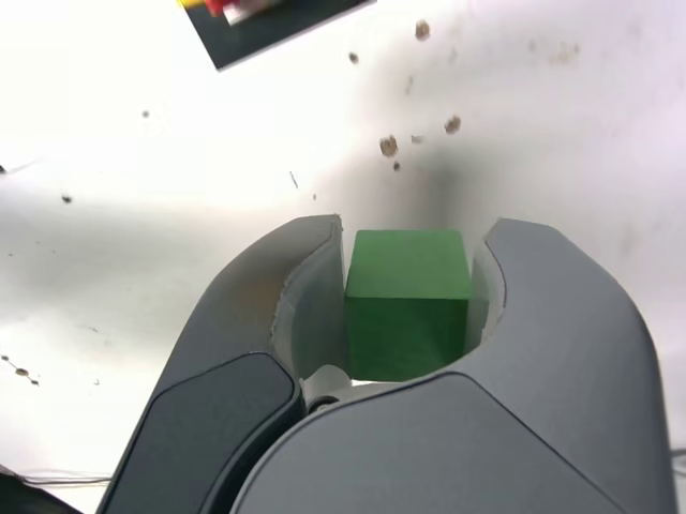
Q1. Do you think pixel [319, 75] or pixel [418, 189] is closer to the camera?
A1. pixel [319, 75]

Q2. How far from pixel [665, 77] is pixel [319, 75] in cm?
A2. 19.2 centimetres

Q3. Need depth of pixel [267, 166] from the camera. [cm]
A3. 26.4 centimetres

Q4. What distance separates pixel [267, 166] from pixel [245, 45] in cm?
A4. 7.0 centimetres

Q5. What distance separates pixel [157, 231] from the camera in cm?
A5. 29.5 centimetres

